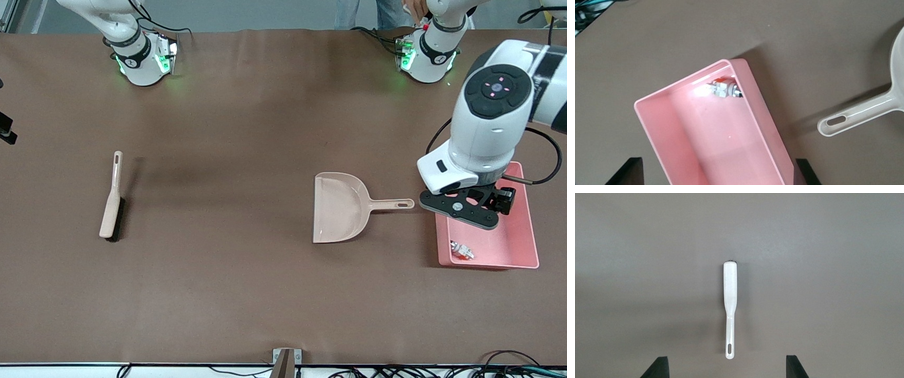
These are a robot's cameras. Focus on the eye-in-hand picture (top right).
Please estimate the fingertips' distance from the bin at 670,147.
428 millimeters
Please estimate the fingertips' distance from the e-waste at 723,88.
353 millimeters
